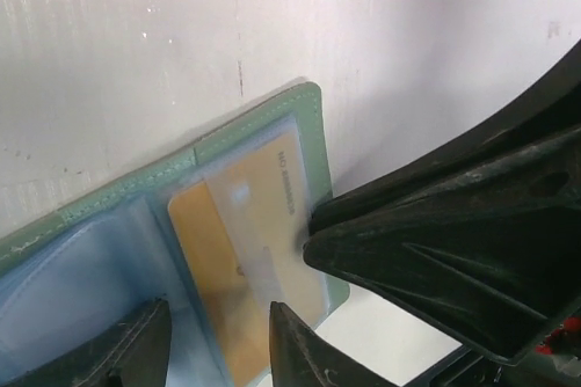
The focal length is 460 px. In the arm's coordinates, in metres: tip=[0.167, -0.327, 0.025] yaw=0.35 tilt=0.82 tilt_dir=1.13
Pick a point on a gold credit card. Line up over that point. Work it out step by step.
Gold credit card: pixel (239, 223)
Where the gripper would land: (198, 295)
Error right in the image ≈ 0.017 m
Error up in the image ≈ 0.024 m
Image right, in the arm's axes = (cos(yaw), sin(yaw)) = (cos(0.35), sin(0.35)) = (0.939, 0.343)
Image up, in the arm's axes = (-sin(yaw), cos(yaw)) = (-0.343, 0.939)
Move = error right × image right + error up × image up = 0.017 × (0.939, 0.343) + 0.024 × (-0.343, 0.939) = (0.008, 0.028) m
Goal = tip + move = (0.167, -0.327) + (0.008, 0.028) = (0.175, -0.299) m
Length of the move = √(0.008² + 0.028²) = 0.029 m
Already lined up (within 0.02 m)? 0.029 ≥ 0.02, so no
